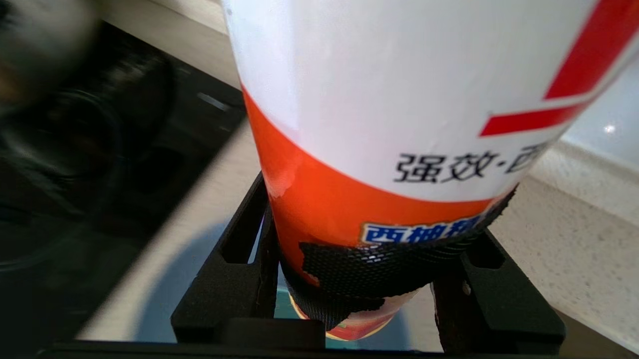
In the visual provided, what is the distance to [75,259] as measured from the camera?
0.917 ft

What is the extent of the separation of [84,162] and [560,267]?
0.433m

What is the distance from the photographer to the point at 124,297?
10.37 inches

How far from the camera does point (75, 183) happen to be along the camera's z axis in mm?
305

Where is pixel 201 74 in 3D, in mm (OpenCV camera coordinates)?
(-127, -118, 347)

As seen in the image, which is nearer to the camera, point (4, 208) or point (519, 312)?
point (519, 312)

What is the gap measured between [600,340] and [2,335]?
0.465 meters

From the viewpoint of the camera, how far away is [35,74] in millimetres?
322

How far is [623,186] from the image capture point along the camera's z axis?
255 millimetres

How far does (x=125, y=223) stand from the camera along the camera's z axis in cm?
28.8

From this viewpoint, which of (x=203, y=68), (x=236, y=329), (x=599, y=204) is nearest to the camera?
(x=236, y=329)

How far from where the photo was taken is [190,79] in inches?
13.59

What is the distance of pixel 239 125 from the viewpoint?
12.65 inches

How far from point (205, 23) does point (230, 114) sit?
0.131m

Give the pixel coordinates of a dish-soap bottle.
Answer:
[399, 99]

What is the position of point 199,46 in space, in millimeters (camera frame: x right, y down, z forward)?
(-136, -155, 362)

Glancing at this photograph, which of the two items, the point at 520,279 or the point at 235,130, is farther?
the point at 235,130

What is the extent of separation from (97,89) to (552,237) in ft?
1.512
